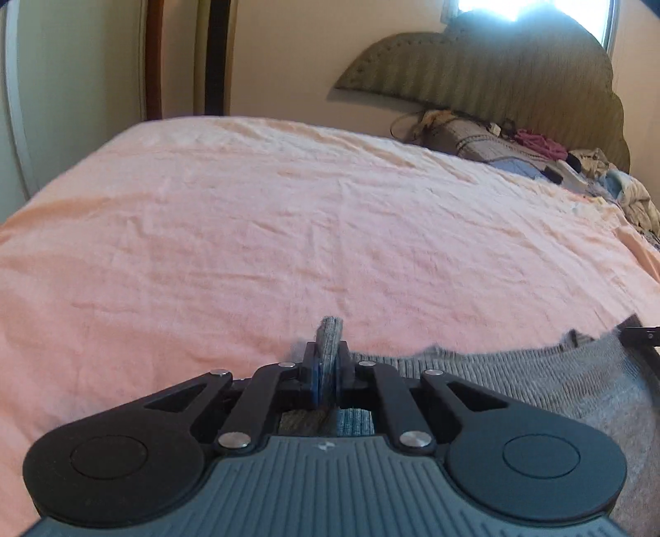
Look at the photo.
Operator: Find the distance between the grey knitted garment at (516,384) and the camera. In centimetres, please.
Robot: 15.5
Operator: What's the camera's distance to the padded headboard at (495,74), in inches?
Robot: 38.2
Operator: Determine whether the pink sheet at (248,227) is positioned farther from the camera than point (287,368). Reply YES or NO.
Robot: YES
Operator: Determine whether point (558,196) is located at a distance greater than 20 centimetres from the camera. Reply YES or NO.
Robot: YES
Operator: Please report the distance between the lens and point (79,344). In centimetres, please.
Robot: 13.6
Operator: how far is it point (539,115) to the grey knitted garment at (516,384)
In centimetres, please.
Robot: 155.2
